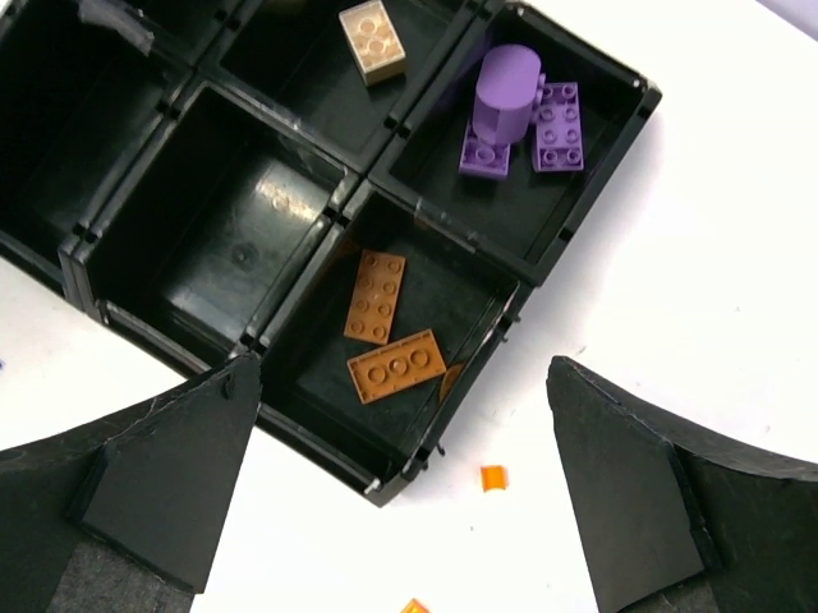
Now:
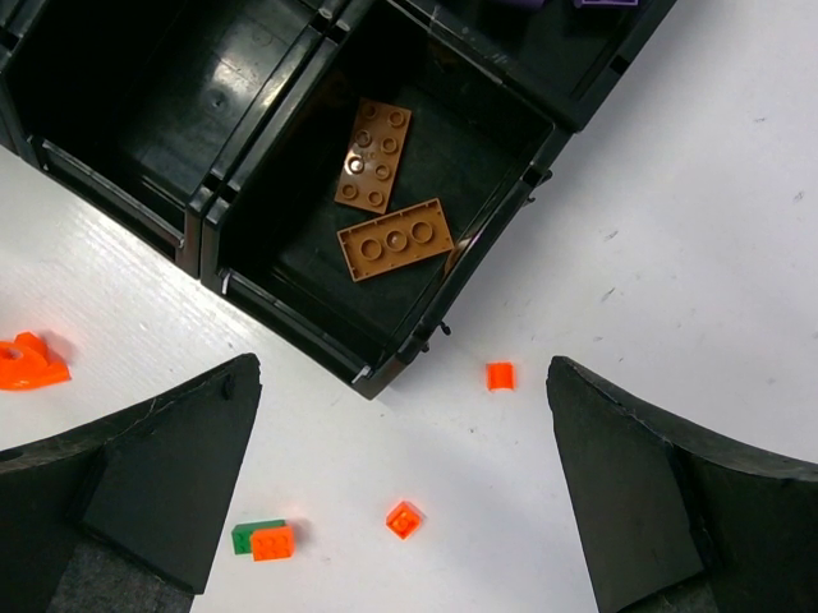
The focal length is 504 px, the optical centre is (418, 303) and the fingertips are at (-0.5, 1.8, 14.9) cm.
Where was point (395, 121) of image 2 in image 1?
[392, 268]
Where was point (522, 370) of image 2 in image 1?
[511, 471]
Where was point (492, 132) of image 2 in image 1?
[473, 272]
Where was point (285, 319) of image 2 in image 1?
[306, 441]
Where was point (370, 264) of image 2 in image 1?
[375, 387]
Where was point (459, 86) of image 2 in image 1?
[443, 244]
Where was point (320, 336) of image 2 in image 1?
[335, 455]
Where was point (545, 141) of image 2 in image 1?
[512, 293]
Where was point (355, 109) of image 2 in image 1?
[359, 259]
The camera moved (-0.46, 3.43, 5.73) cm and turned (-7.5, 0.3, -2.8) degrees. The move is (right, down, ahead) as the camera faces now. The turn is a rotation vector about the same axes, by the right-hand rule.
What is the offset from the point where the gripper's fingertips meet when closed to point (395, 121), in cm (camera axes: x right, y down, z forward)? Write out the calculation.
Match in image 1: (392, 268)
Lens distortion: small
Corrected for the turn = (392, 268) rotated by (7.5, -0.3, 2.8) degrees = (392, 199)
Shift in y = 199 - 121 = 78 px
Pixels from centre = 199 - 303 = -104 px
Depth = (focal length × move down - pixels from centre × move ahead) / shift = (504 × 3.43 - (-104) × 5.73) / 78 = (1728.72 - (-595.92)) / 78 = 2324.64 / 78 = 29.8 cm
Right of the camera = (x - centre x) × depth / focal length = (395 - 418) × 29.8 / 504 = -1.4 cm
Down from the camera = (y - centre y) × depth / focal length = (121 - 303) × 29.8 / 504 = -10.8 cm
From the fingertips = (right, down, depth) - fingertips = (-1.4, -10.8, 29.8) - (-0.5, 1.8, 14.9) = (-0.9, -12.6, 14.9) cm
Would the fingertips close on that exact spot? no
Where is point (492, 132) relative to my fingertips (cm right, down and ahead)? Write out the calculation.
Match in image 1: (473, 272)
Lens distortion: small
Corrected for the turn = (473, 272) rotated by (7.5, -0.3, 2.8) degrees = (474, 208)
Shift in y = 208 - 132 = 76 px
Pixels from centre = 208 - 303 = -95 px
Depth = (focal length × move down - pixels from centre × move ahead) / shift = (504 × 3.43 - (-95) × 5.73) / 76 = (1728.72 - (-544.35)) / 76 = 2273.07 / 76 = 29.9 cm
Right of the camera ≈ 4.4 cm
Down from the camera ≈ -10.3 cm
From the fingertips = (right, down, depth) - fingertips = (4.4, -10.3, 29.9) - (-0.5, 1.8, 14.9) = (4.9, -12.1, 15.0) cm
Would the fingertips close on that exact spot? no
